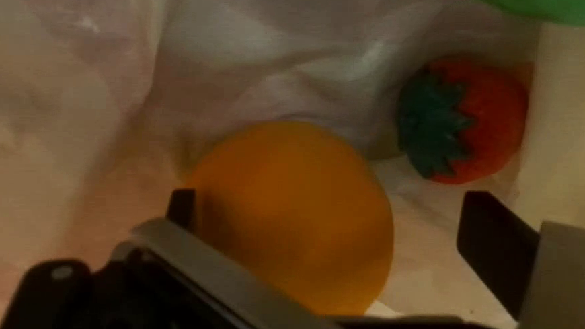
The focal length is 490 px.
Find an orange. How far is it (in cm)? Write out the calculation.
Position in the image: (302, 230)
Endpoints: (209, 146), (390, 270)
Span in the image = sqrt((390 - 209)**2 + (270 - 146)**2) = 219 px
True span ~ 7.2 cm
Depth = focal length * true span / span in the image = 490 * 7.2 / 219 = 16.1 cm
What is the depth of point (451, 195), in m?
0.18
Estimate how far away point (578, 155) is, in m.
0.16
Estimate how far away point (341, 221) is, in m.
0.15
